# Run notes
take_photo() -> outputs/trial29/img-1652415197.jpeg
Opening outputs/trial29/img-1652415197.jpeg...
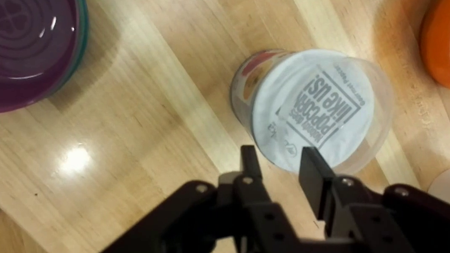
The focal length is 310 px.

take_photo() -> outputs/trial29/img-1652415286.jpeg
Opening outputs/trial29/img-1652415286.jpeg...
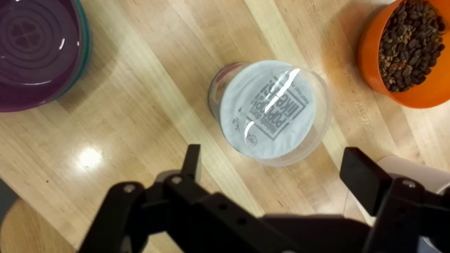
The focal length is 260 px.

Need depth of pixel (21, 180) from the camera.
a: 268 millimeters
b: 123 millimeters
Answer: a
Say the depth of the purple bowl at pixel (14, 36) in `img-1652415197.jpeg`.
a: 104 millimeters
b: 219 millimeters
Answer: b
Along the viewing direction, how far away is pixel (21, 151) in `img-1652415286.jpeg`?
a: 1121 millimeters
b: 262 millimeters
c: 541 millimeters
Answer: b
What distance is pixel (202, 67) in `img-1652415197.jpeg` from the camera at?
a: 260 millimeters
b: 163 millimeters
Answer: a
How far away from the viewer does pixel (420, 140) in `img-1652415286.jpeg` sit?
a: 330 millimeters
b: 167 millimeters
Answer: a
